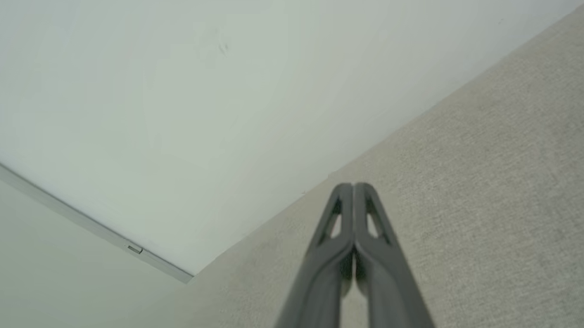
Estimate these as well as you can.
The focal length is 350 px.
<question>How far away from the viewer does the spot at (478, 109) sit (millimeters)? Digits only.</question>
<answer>338</answer>
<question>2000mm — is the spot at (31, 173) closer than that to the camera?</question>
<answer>yes</answer>
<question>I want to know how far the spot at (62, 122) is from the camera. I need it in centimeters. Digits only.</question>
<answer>85.3</answer>
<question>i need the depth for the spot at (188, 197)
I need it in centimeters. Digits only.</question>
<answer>89.3</answer>
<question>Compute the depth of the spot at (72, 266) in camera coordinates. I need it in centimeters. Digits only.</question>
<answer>95.7</answer>
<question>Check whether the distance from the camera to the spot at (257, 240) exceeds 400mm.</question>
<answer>yes</answer>
